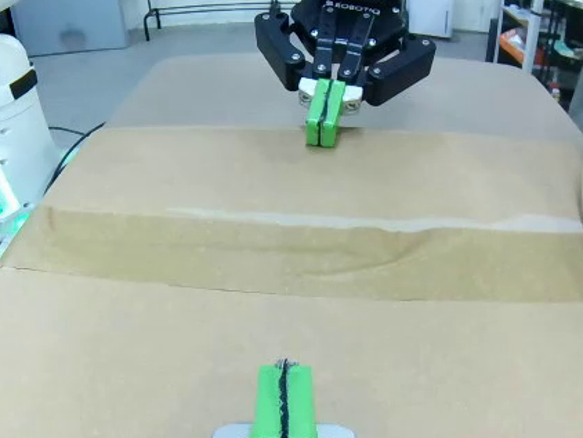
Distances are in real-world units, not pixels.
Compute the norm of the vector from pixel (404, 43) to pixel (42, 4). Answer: Approx. 4.04 meters
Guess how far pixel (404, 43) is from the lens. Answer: Approx. 0.32 meters
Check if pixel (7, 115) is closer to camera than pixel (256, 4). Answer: Yes
